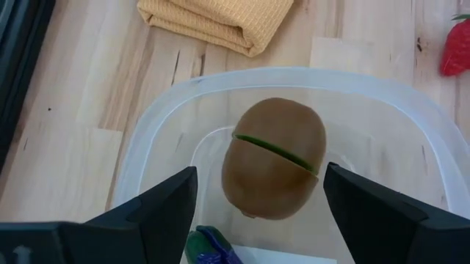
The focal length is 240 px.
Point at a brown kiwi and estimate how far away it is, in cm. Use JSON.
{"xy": [273, 157], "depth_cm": 11.1}
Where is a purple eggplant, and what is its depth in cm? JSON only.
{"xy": [209, 250], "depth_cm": 13.1}
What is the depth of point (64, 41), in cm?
20.4
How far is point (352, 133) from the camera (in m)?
0.160
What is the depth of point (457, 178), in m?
0.109
